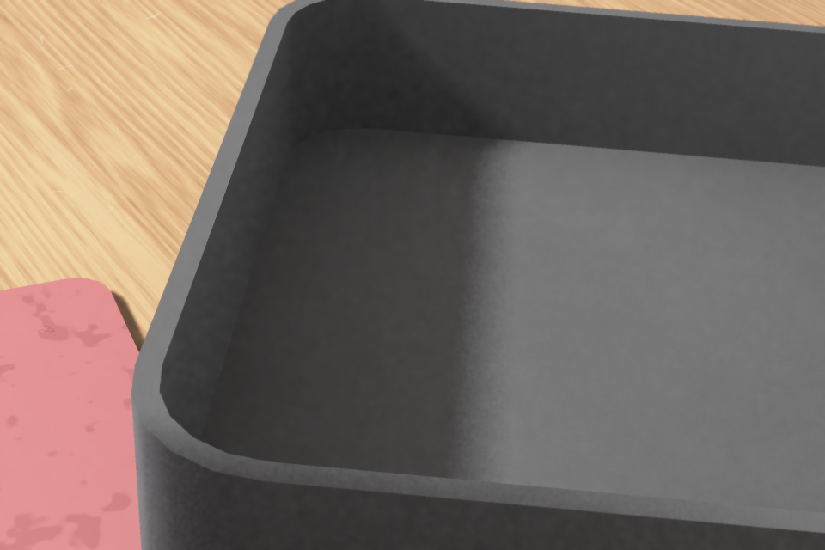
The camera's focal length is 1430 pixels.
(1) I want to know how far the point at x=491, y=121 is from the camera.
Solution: Approx. 38.8 centimetres
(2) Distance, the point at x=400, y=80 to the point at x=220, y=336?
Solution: Approx. 11.7 centimetres
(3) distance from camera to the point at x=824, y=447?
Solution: Approx. 28.9 centimetres
